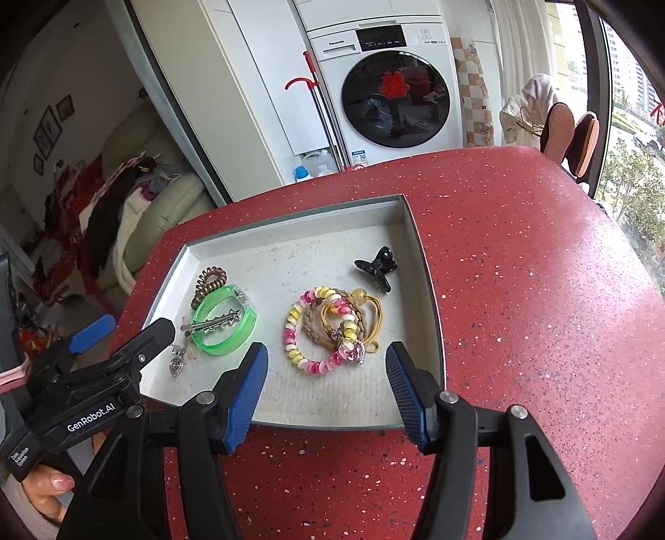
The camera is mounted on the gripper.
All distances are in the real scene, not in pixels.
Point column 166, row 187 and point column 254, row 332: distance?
The distance is about 1.038m.
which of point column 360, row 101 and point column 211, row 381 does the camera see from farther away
I think point column 360, row 101.
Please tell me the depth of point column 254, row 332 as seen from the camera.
0.226m from the camera.
